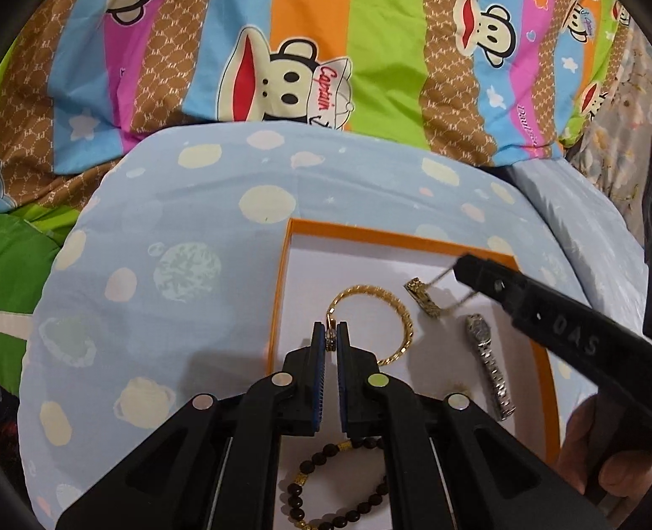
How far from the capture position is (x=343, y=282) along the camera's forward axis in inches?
7.29

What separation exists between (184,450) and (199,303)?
4.95 inches

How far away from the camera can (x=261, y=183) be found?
23.3cm

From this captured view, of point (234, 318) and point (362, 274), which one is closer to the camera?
point (234, 318)

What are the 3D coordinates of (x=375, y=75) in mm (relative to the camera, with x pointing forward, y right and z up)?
(338, 81, 312)

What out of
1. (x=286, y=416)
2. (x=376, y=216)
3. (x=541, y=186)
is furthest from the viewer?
(x=541, y=186)

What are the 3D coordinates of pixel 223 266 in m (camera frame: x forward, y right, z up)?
(0.174, -0.073, -0.001)

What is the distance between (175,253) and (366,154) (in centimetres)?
24.9

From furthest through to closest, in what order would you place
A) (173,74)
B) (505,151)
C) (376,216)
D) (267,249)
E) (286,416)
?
(505,151), (173,74), (376,216), (267,249), (286,416)

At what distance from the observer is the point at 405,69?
33.3cm

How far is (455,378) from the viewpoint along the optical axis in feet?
0.507

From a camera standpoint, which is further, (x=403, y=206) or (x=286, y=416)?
(x=403, y=206)

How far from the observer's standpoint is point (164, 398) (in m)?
0.115

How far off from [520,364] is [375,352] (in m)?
0.140

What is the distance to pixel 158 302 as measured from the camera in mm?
148

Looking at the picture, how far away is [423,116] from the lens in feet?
1.244

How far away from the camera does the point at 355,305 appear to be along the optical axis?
176 mm

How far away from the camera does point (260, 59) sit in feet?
0.894

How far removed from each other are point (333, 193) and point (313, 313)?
12.7 cm

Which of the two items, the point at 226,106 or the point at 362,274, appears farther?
the point at 226,106

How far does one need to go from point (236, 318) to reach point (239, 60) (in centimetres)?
36.5

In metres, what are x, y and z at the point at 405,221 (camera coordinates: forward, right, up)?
(0.239, 0.076, 0.042)

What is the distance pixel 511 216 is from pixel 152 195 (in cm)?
45.3
